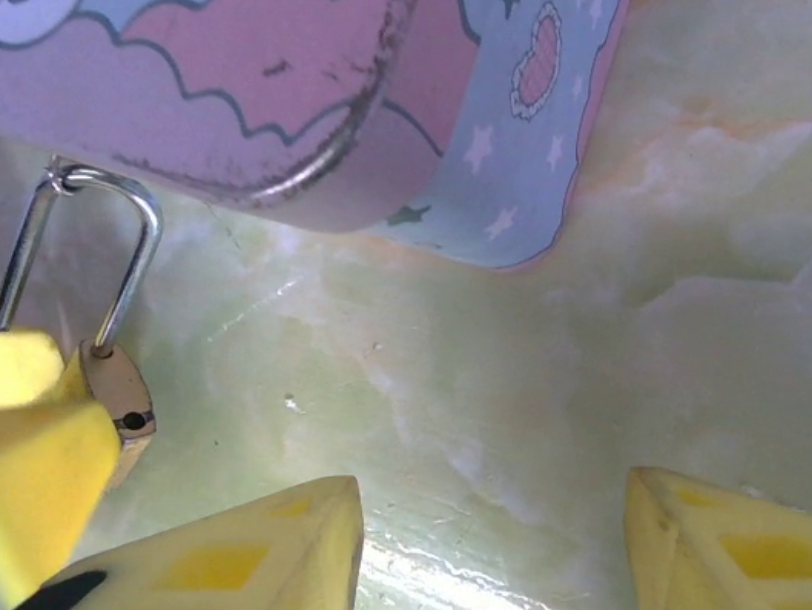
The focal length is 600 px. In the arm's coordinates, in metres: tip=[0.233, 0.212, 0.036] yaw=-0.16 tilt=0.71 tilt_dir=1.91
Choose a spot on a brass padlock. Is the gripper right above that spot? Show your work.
Brass padlock: pixel (100, 372)
Going straight down, the gripper lands at: (543, 474)
Error right in the picture ≈ -0.113 m
Error up in the picture ≈ 0.022 m
Picture right, in the arm's axes = (cos(yaw), sin(yaw)) = (cos(-0.16), sin(-0.16)) = (0.987, -0.159)
Picture up, in the arm's axes = (-sin(yaw), cos(yaw)) = (0.159, 0.987)
Move = error right × picture right + error up × picture up = -0.113 × (0.987, -0.159) + 0.022 × (0.159, 0.987) = (-0.108, 0.040) m
New position = tip + move = (0.233, 0.212) + (-0.108, 0.040) = (0.125, 0.252) m
Distance to move = √((-0.108)² + 0.040²) = 0.115 m
Lined up (within 0.02 m)? 0.115 ≥ 0.02, so no
